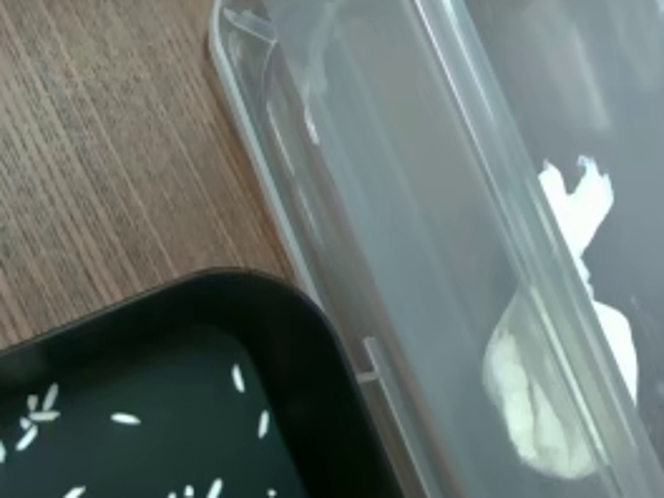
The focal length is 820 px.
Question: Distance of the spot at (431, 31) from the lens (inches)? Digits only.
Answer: 5.2

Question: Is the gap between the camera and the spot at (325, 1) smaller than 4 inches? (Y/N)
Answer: N.

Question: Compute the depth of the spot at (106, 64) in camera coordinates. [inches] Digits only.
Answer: 8.6

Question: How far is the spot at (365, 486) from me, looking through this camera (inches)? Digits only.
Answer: 7.4

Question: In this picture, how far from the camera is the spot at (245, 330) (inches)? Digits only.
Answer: 8.2

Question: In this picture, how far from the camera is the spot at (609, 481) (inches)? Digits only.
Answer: 5.2

